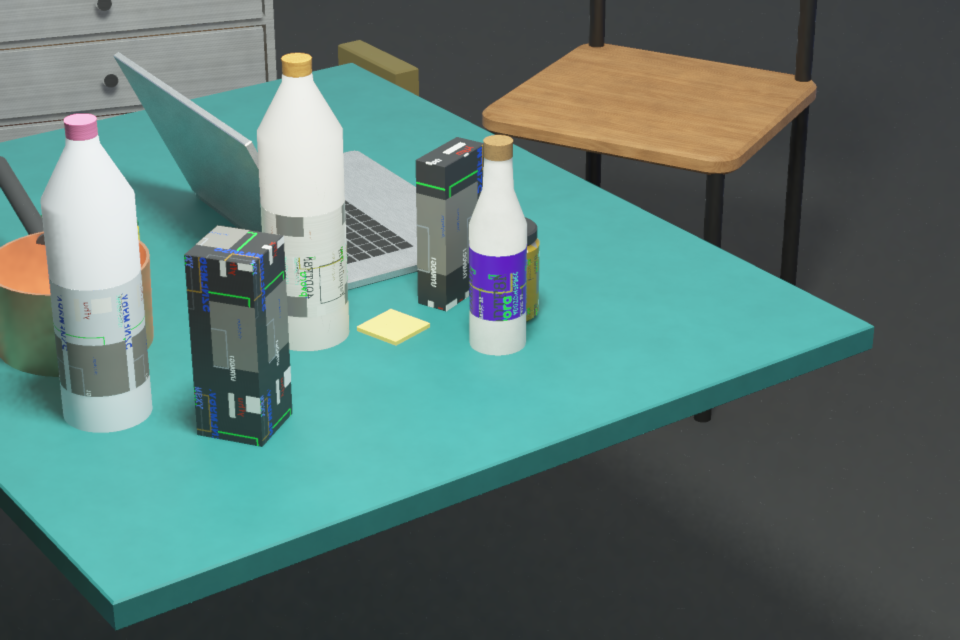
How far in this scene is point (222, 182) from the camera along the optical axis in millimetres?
2325

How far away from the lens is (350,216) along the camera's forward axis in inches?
95.06

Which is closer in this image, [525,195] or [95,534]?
[95,534]

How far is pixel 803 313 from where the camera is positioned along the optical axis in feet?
7.237

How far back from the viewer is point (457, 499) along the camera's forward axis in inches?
74.97

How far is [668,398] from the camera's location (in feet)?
6.666

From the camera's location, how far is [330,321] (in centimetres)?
212.1

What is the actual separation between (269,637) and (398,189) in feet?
2.156

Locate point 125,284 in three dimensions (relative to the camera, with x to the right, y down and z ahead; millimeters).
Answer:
(-339, -34, 1917)

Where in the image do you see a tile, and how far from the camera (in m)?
(393, 327), 2.166 m

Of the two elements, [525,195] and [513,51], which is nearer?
[525,195]

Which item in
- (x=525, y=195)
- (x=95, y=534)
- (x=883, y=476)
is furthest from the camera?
(x=883, y=476)

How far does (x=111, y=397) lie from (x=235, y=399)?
12.7 cm

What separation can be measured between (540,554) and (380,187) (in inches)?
26.54

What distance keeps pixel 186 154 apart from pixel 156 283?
0.194 meters

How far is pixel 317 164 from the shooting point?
80.20 inches

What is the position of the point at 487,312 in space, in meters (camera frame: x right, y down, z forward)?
(0.008, -0.008, 2.097)

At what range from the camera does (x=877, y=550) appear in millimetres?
2901
